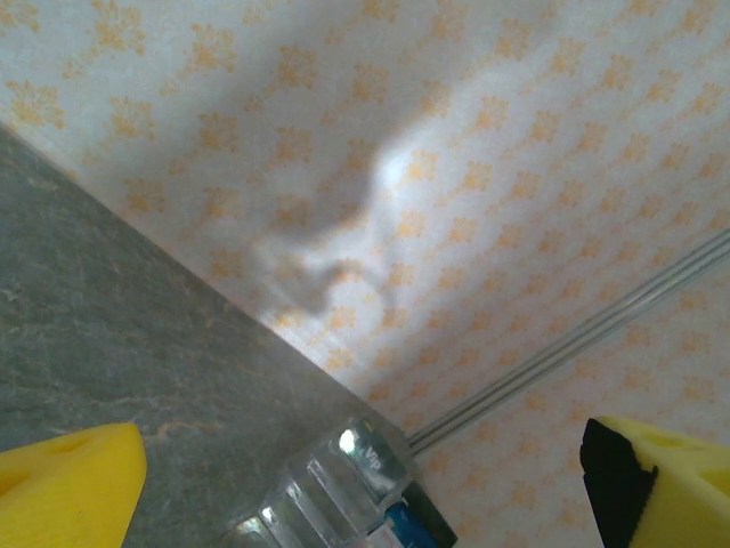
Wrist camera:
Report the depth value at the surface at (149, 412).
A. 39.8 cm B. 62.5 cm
A. 39.8 cm
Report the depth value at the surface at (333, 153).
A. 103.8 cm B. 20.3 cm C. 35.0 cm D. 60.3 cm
D. 60.3 cm
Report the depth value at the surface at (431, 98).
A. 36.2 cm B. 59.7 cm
B. 59.7 cm
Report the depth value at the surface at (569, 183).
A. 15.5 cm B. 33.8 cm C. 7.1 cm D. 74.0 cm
D. 74.0 cm
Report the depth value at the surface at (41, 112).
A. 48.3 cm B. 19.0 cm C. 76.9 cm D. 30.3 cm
A. 48.3 cm
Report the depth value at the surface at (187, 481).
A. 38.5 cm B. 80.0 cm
A. 38.5 cm
